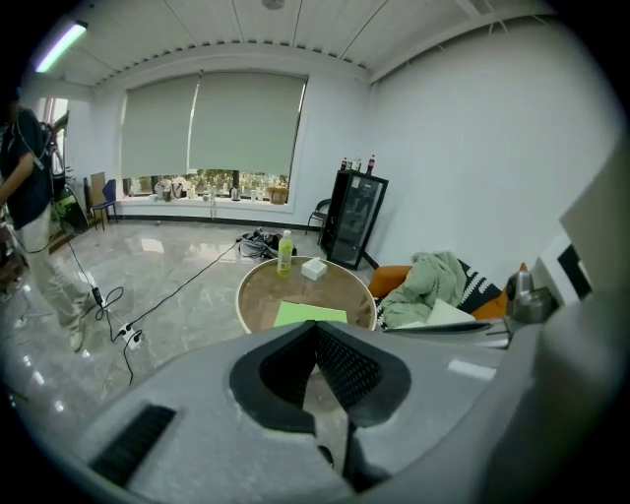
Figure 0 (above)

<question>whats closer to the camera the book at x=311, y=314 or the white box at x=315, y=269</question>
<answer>the book</answer>
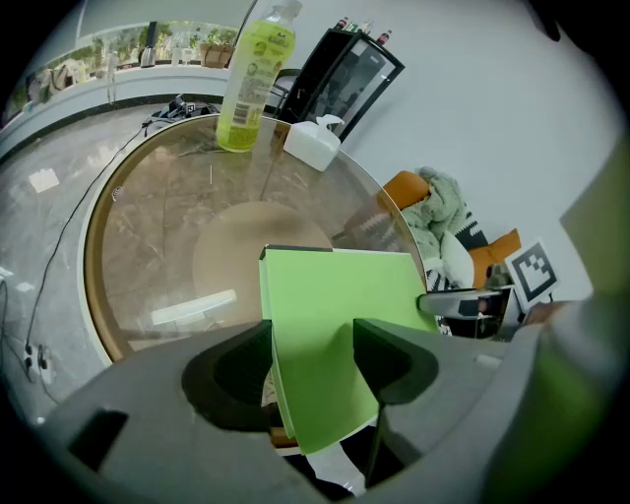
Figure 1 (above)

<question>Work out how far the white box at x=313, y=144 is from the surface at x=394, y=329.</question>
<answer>282 mm</answer>
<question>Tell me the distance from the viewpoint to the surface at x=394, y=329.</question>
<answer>65 mm</answer>
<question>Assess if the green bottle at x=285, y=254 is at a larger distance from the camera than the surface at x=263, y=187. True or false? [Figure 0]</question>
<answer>false</answer>
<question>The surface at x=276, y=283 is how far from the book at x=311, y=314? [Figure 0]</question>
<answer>237 mm</answer>
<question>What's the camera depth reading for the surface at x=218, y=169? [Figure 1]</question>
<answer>159 mm</answer>
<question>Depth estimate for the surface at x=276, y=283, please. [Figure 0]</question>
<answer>648 mm</answer>
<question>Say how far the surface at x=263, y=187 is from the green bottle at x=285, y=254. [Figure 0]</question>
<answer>2108 mm</answer>
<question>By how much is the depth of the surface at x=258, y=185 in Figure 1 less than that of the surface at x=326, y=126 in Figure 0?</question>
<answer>1751 mm</answer>
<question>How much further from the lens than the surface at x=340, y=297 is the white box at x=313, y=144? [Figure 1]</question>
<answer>105 mm</answer>
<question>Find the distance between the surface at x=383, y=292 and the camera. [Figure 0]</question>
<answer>780 mm</answer>
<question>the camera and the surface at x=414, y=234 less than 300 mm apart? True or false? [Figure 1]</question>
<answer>false</answer>
